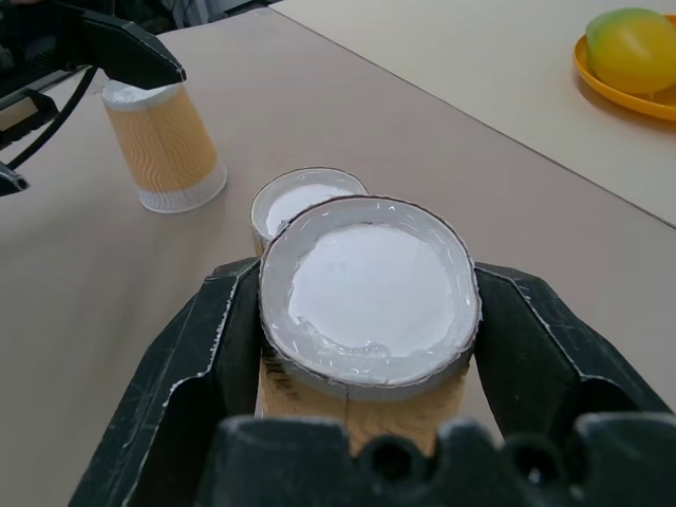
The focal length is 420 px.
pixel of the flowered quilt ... not visible
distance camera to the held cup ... 3.7 inches
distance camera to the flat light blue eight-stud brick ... can't see any flat light blue eight-stud brick
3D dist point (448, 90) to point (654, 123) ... 6.9 inches
